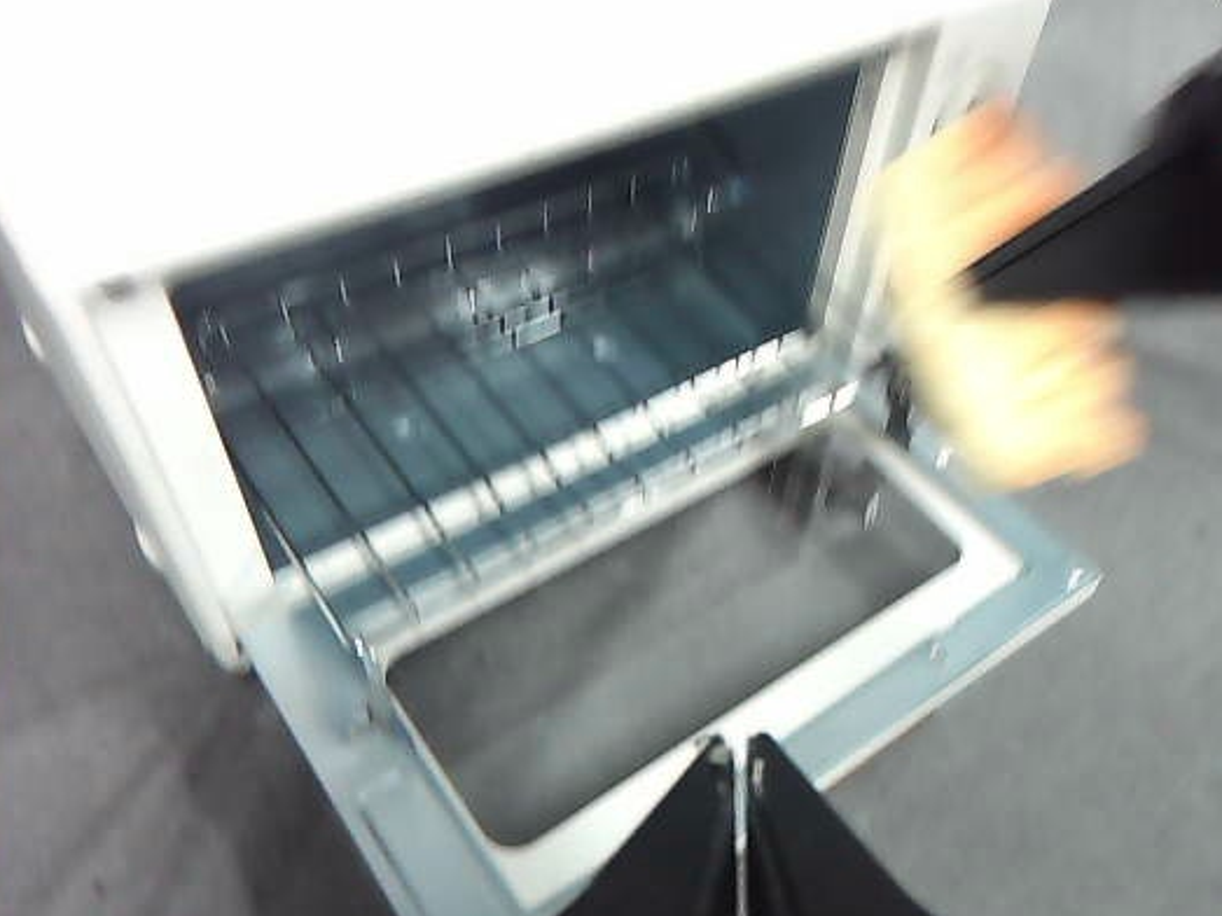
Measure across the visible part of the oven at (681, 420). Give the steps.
Actual span: about 26.9 cm
Edge pixels: (466, 22), (863, 758)
Apparent span = sqrt((863 - 466)^2 + (758 - 22)^2) = 836 px
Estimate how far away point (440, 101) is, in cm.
29.7
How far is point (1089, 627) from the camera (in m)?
0.472
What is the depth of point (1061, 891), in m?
0.396
